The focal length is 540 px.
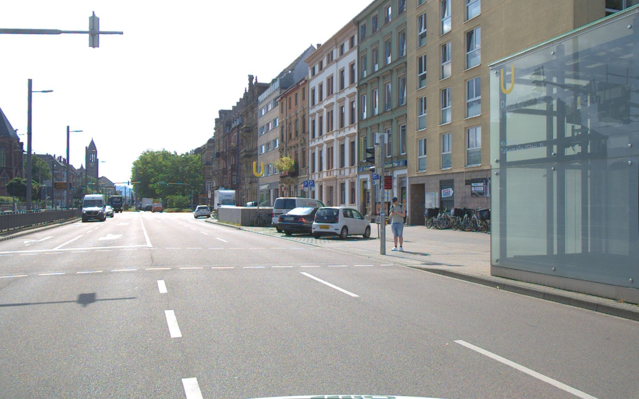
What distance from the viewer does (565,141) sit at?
9.50 m

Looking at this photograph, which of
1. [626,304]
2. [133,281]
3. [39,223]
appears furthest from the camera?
[39,223]

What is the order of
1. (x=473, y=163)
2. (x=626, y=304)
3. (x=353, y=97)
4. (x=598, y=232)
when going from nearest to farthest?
(x=626, y=304), (x=598, y=232), (x=473, y=163), (x=353, y=97)

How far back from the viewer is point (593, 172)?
8.96 m

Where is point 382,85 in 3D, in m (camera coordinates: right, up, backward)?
(4.66, 8.43, -43.05)

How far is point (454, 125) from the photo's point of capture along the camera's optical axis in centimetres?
3313

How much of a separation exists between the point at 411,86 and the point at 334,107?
1569 centimetres

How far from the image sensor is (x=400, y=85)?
134 feet

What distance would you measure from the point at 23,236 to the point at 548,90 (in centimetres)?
2577

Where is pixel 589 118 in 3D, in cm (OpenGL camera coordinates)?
(445, 124, -904)

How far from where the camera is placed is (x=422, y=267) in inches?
518

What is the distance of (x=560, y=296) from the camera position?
29.5 ft

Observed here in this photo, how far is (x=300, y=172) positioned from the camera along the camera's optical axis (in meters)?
63.9

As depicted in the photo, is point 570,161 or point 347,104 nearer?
point 570,161

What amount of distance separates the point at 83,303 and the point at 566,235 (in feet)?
26.4

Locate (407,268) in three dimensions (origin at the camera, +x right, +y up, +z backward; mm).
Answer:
(1967, -1637, -12745)

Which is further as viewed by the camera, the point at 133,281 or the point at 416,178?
the point at 416,178

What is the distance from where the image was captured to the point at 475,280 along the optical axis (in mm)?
10886

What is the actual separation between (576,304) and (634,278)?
104 centimetres

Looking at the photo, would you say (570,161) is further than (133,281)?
No

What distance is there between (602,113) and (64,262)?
1260 cm

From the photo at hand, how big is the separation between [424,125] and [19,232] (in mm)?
25045

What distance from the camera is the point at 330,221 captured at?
25638 millimetres
